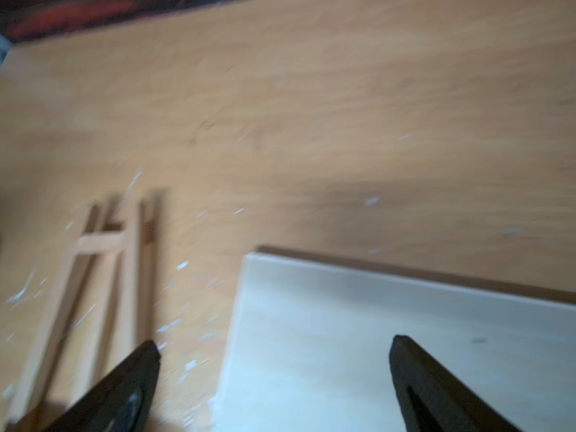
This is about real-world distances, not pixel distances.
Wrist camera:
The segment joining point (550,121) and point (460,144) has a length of 0.08 m.
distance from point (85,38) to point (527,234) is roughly 0.73 m
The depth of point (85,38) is 0.45 m.
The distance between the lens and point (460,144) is 0.25 m.
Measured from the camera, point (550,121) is 0.24 m away.
